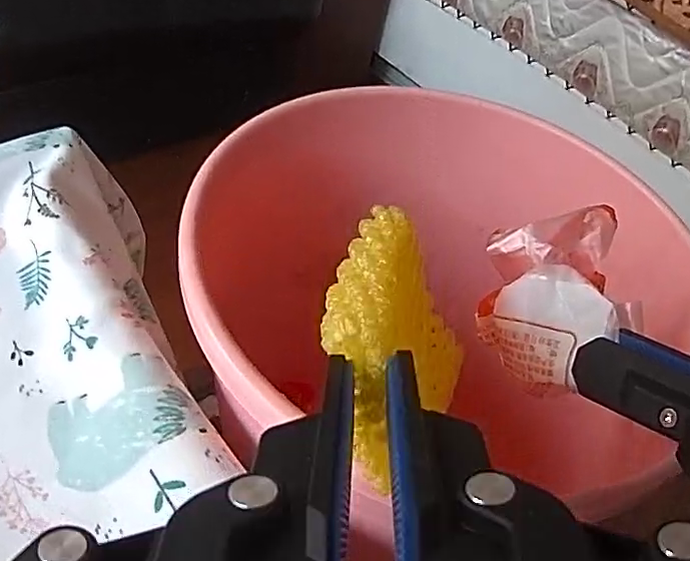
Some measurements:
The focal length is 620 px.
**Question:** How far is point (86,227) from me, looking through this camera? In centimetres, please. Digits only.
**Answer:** 24.2

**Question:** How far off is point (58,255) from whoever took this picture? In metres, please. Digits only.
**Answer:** 0.227

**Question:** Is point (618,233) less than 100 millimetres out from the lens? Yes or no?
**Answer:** No.

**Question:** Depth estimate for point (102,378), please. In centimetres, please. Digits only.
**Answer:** 19.9

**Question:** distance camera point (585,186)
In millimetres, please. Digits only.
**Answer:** 296

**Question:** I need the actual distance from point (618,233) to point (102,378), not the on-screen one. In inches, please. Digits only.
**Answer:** 9.5

